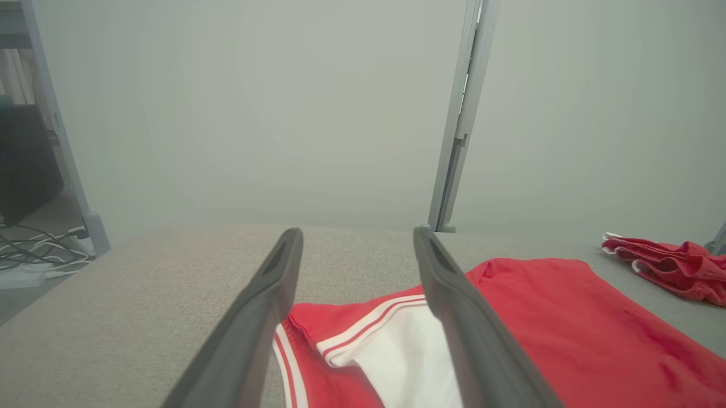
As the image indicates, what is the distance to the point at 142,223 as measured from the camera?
78.4 cm

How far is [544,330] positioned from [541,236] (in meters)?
0.72

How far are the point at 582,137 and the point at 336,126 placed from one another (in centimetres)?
66.8

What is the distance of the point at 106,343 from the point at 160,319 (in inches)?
1.74

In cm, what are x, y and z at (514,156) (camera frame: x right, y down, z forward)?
(41.7, -16.5, 76.2)

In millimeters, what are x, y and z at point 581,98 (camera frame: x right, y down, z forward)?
(565, -306, 697)

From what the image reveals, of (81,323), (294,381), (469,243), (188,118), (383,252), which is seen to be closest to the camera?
(294,381)

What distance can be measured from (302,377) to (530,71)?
805 millimetres

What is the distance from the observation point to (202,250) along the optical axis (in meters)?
0.39

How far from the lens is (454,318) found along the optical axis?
2.77 inches

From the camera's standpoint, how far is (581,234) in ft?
2.87

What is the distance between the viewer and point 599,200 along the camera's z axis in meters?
0.83

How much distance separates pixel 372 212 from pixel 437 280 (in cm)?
72.4

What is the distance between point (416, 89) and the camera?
67.2 centimetres

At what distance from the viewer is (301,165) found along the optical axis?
736 millimetres

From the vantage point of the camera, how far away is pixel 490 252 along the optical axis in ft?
1.42

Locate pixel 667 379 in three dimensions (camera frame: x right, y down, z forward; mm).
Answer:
(257, 139, 217)

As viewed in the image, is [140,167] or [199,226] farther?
[140,167]

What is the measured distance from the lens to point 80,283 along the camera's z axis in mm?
318

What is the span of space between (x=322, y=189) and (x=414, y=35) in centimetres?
43.3

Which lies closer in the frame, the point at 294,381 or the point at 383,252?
the point at 294,381

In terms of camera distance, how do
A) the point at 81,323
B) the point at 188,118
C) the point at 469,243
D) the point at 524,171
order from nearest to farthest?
the point at 81,323 → the point at 469,243 → the point at 188,118 → the point at 524,171

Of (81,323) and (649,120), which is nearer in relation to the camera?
(81,323)
